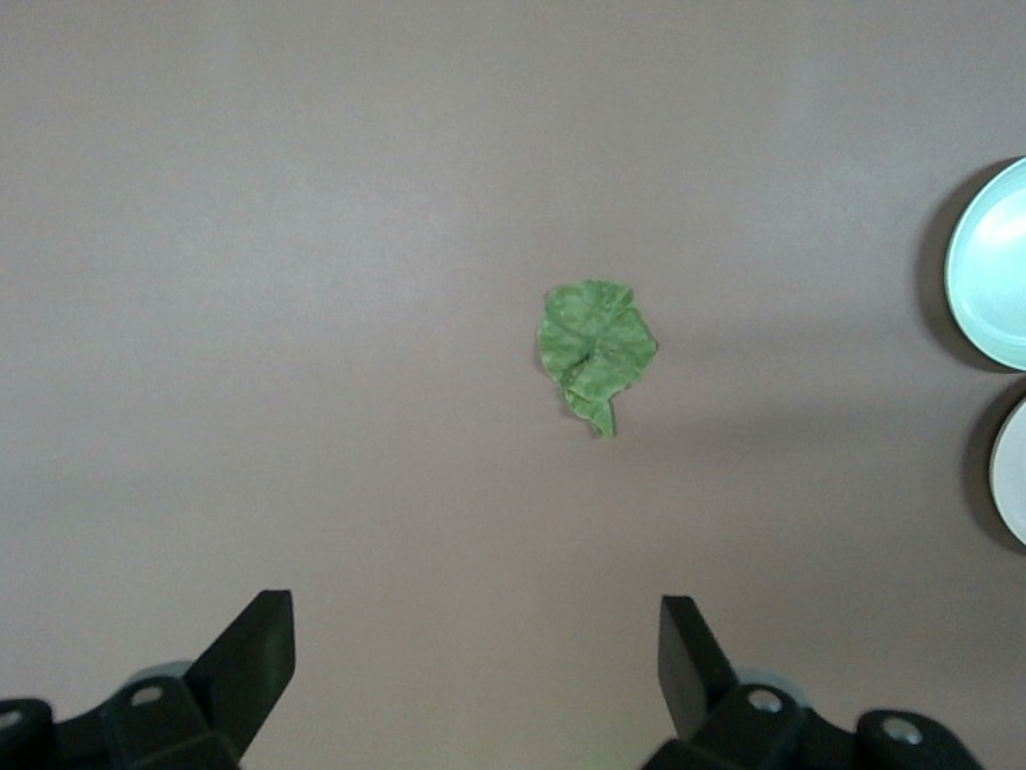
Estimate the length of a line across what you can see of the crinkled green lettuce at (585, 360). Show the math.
Physical span: about 10.0 cm
Opposite edges: (552, 376), (648, 331)
Span in the image = sqrt((648 - 552)^2 + (376 - 331)^2) = 106 px
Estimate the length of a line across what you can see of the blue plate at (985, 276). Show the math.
Physical span: about 14.8 cm
Opposite edges: (985, 186), (985, 353)
Span in the image = 353 - 186 = 167 px
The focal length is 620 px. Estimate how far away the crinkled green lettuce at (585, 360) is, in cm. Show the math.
Distance from the camera = focal length * physical span / span in the image = 620 * 10.0 / 106 = 58.5 cm
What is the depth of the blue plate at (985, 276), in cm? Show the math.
Distance from the camera = focal length * physical span / span in the image = 620 * 14.8 / 167 = 54.9 cm
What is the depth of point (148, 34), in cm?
56.0
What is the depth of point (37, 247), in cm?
59.3
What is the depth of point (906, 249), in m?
0.574
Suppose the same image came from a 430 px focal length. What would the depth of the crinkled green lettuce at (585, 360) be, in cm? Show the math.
Distance from the camera = focal length * physical span / span in the image = 430 * 10.0 / 106 = 40.6 cm
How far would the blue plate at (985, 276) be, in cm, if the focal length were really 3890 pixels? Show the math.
Distance from the camera = focal length * physical span / span in the image = 3890 * 14.8 / 167 = 344.7 cm
